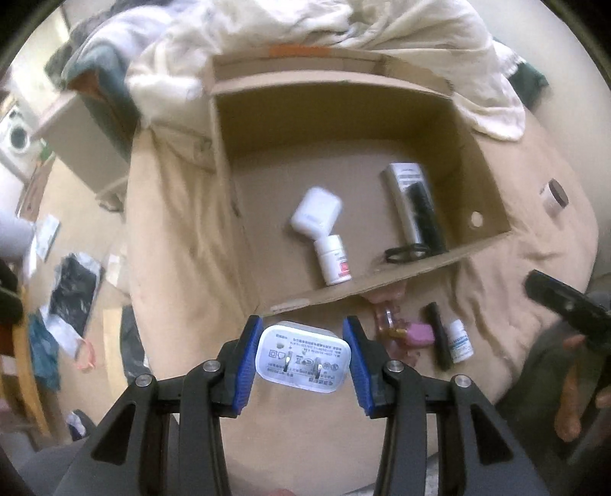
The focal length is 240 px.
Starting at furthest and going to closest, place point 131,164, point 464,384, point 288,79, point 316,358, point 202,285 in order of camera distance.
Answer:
point 131,164 → point 202,285 → point 288,79 → point 316,358 → point 464,384

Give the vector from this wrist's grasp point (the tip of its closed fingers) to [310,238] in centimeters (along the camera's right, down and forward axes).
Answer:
(0.8, -5.7, 11.8)

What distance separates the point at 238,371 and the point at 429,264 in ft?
0.541

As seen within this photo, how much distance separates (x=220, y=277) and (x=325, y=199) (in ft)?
0.466

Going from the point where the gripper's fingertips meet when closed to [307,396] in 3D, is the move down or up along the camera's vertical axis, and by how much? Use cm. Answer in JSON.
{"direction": "down", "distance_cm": 10.2}

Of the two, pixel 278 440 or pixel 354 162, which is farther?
pixel 354 162

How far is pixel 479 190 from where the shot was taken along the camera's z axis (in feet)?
0.721

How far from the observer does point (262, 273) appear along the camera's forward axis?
9.60 inches

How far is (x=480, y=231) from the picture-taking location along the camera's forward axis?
0.235 meters

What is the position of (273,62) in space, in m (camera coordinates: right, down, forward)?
(-0.045, -0.305, 0.267)

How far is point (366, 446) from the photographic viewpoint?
188mm

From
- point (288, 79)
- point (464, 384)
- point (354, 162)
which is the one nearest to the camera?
point (464, 384)

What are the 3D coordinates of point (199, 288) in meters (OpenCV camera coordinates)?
(-0.114, 0.032, 0.241)

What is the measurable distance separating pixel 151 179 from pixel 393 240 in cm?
35.6

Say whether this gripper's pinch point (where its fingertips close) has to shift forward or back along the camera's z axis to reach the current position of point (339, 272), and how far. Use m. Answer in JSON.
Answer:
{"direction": "forward", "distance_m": 0.100}

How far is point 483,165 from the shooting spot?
20.0 cm

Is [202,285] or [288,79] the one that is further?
[202,285]

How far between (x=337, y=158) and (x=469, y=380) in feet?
0.909

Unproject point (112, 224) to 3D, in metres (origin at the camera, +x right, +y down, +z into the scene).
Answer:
(-0.846, -0.157, 0.783)

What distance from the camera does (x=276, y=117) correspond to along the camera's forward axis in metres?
0.208

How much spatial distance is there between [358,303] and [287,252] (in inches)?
3.67

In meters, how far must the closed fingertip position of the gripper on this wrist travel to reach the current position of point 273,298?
0.113

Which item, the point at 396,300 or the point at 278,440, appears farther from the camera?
the point at 396,300

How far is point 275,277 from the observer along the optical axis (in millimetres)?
244

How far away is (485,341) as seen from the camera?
224 millimetres

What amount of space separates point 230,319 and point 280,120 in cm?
21.4

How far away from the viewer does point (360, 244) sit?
26.0cm
